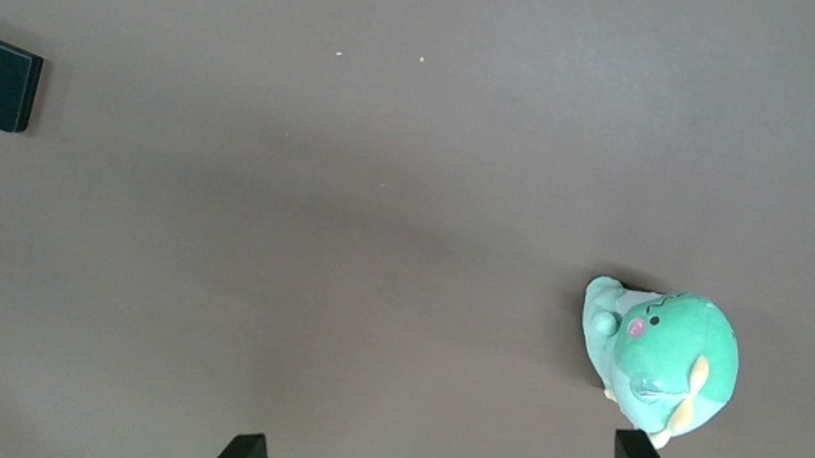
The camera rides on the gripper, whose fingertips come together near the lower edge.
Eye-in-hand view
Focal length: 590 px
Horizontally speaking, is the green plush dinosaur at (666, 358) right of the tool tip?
Yes
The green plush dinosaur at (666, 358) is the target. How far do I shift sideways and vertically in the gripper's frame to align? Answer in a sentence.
Shift 6.4in to the right and 3.1in down.
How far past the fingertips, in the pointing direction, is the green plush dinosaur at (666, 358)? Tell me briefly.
11.7in from the fingertips.
